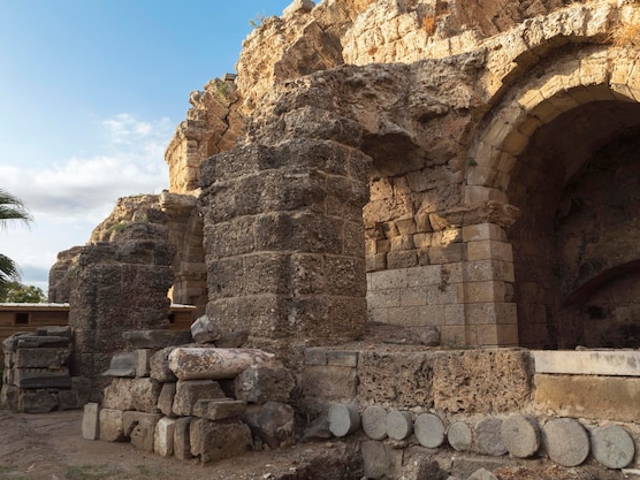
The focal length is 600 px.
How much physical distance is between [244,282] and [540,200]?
5.58 metres

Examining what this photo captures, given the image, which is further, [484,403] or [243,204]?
[243,204]

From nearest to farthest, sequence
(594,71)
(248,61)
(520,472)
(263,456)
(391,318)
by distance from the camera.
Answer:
(520,472) → (263,456) → (594,71) → (391,318) → (248,61)

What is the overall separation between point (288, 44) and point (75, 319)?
30.6 feet

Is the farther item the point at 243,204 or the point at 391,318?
the point at 391,318

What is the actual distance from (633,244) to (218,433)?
7262 millimetres

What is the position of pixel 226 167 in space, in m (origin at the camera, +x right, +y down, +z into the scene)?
(-0.86, -0.66, 5.52)

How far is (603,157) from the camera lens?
30.2ft

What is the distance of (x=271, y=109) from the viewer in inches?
231

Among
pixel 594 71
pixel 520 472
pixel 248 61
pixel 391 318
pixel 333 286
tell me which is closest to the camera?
pixel 520 472

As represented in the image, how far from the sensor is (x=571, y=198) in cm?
944

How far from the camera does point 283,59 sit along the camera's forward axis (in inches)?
574

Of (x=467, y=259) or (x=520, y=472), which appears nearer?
(x=520, y=472)

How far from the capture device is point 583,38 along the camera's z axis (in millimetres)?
6675

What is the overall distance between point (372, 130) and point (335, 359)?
3.56 m

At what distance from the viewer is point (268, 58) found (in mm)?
15319

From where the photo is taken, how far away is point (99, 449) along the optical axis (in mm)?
4471

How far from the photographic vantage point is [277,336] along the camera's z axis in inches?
192

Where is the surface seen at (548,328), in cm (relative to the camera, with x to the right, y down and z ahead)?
(336, 130, 882)

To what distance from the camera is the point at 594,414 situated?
130 inches

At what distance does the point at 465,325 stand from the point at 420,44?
433cm

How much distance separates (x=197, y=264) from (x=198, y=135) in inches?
148

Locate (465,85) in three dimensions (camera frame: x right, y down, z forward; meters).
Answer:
(1.83, -1.94, 7.55)
